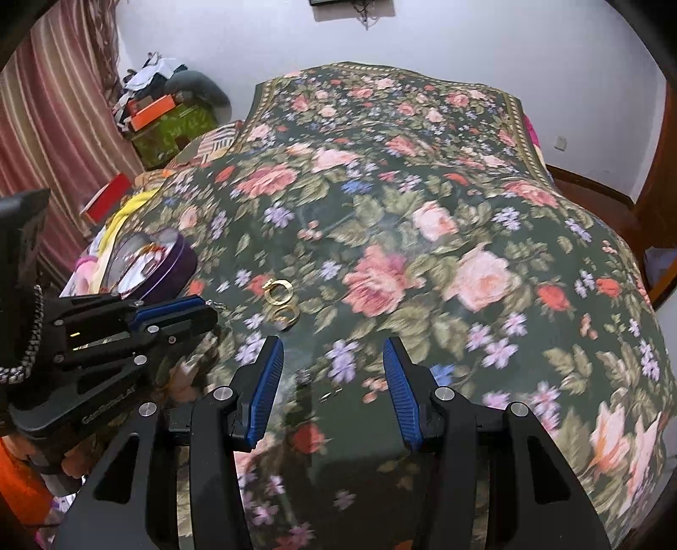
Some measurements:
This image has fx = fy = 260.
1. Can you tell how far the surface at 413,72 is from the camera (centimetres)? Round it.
56 cm
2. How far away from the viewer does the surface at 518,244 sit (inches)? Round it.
5 in
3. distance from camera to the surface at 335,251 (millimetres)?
198 mm
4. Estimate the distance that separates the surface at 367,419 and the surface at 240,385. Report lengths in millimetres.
66 mm
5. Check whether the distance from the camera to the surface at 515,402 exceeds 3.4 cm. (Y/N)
Y
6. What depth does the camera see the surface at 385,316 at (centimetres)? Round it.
16 cm
